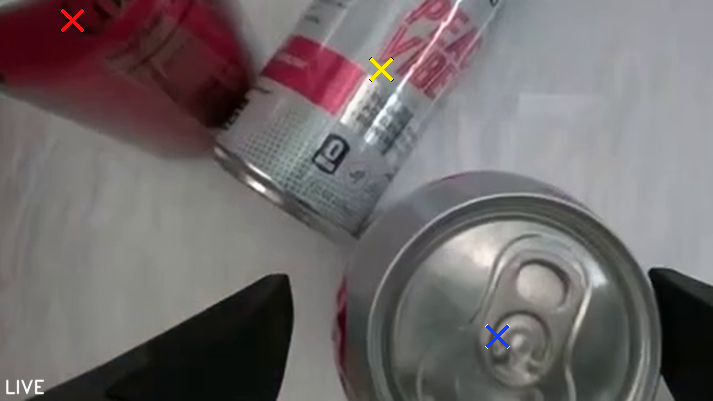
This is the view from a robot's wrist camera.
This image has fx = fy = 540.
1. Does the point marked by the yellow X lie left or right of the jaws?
left
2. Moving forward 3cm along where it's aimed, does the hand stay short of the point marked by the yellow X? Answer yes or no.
yes
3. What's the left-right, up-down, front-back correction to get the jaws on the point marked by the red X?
left 7.3cm, up 5.5cm, forward 0.7cm
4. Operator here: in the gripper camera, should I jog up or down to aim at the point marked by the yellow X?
up
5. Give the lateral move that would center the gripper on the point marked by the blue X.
right 0.4cm
